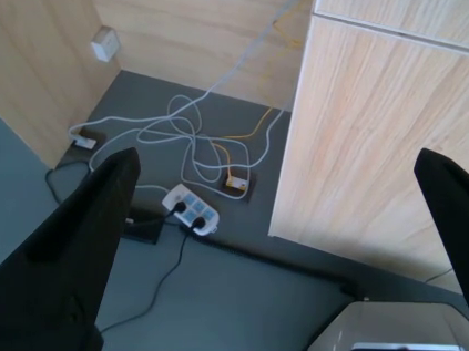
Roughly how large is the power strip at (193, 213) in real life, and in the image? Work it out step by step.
Physical span ≈ 17.0 cm
Endpoints: (168, 193), (215, 230)
Span in the image = √((215 - 168)² + (230 - 193)²) = 60 px
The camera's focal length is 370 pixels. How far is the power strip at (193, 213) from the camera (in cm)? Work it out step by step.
Depth = focal length · physical span / span in the image = 370 · 17.0 / 60 = 104.8 cm
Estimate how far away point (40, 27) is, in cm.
90.3
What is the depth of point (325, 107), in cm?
51.2
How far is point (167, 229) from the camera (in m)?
1.01
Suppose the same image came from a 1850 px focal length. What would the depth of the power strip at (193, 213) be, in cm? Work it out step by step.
Depth = focal length · physical span / span in the image = 1850 · 17.0 / 60 = 524.2 cm
